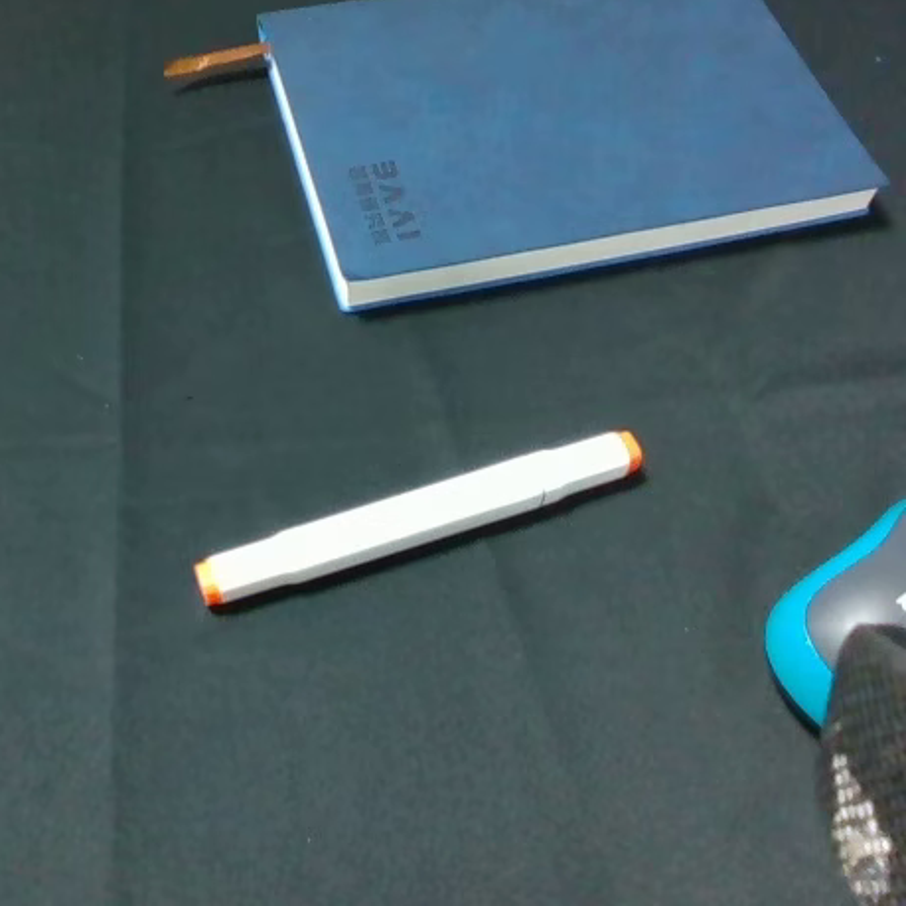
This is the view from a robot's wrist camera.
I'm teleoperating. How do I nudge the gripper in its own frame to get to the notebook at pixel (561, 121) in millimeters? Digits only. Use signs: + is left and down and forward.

[-106, -6, 376]

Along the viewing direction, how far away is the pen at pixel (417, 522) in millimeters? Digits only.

375

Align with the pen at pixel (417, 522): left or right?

right

